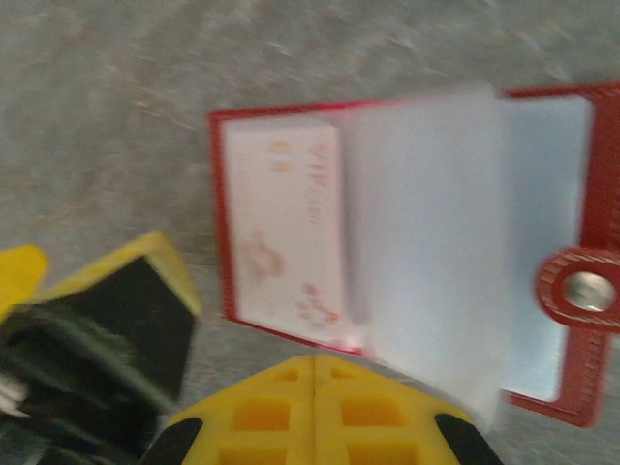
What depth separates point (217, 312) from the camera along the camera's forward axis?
8.32 inches

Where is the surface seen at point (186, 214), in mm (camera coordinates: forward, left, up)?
(206, 69, 8)

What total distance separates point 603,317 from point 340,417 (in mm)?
75

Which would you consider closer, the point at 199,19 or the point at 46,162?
the point at 199,19

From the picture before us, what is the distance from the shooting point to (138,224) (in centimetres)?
23.3

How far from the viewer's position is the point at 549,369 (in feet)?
0.398

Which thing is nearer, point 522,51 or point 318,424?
point 318,424

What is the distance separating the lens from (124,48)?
202 mm

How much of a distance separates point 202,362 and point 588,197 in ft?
0.694

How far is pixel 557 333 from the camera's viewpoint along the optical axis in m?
0.118

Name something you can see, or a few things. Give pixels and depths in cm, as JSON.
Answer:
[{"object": "pale card", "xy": [286, 233], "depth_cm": 15.9}]

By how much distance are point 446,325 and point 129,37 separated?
20.8 cm

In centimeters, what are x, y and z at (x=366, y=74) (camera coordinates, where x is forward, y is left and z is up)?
(13.6, -1.9, 5.6)

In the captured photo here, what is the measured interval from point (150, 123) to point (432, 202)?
0.513 feet

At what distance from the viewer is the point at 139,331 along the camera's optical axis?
4.93 inches

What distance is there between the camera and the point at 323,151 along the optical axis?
14.2cm

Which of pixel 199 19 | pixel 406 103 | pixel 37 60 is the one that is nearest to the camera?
pixel 406 103

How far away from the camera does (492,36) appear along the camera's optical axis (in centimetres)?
11.3
